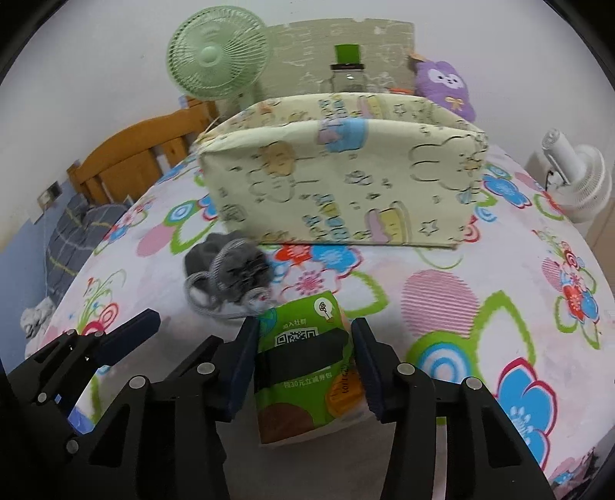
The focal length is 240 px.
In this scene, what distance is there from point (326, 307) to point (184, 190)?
0.303 meters

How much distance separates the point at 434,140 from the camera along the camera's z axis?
107mm

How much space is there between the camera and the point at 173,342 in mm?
144

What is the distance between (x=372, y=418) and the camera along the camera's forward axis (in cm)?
9.9

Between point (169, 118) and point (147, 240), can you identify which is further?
point (169, 118)

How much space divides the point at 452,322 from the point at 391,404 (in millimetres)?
91

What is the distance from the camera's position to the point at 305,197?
6.08 inches

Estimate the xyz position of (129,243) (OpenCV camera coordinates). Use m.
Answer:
(-0.226, -0.026, 0.243)

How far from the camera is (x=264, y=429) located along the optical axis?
8.5 cm

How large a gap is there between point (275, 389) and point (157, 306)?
0.133m

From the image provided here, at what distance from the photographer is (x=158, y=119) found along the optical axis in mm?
543

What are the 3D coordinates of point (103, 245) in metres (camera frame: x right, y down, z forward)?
(-0.299, -0.027, 0.256)

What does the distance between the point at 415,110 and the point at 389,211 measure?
16.1cm

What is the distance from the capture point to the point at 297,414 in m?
0.086

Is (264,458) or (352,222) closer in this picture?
(264,458)

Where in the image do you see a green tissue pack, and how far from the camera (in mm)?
[308,362], 102 mm

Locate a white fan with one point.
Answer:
[573,173]

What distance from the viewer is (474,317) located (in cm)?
12.5

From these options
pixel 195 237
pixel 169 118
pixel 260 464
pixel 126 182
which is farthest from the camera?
pixel 126 182
